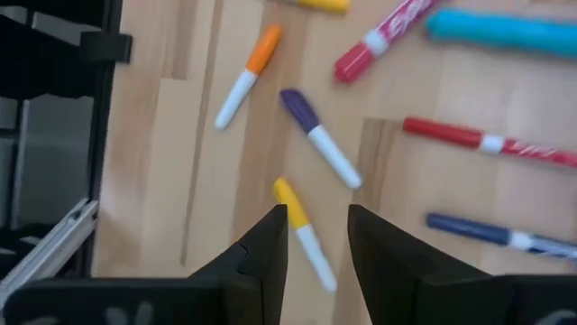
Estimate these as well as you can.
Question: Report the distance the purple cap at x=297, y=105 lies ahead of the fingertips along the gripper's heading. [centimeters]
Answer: Something like 11.2 centimeters.

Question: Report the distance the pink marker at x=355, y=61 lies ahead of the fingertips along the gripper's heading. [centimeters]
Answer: Something like 10.4 centimeters.

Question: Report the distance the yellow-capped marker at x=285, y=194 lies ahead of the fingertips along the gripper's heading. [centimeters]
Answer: Something like 9.4 centimeters.

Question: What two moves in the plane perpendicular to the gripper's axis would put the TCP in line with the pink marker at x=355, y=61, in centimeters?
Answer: The gripper should go 3.2 centimeters to the right and 5.1 centimeters up.

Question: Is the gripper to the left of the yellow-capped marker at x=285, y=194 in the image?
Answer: no

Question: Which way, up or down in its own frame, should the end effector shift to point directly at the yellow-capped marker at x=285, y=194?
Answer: It's down in the gripper's frame.

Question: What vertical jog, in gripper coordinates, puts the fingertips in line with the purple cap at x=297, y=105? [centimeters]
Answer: For the arm to point straight at the purple cap at x=297, y=105, its up/down shift in gripper coordinates is 2.2 centimeters up.

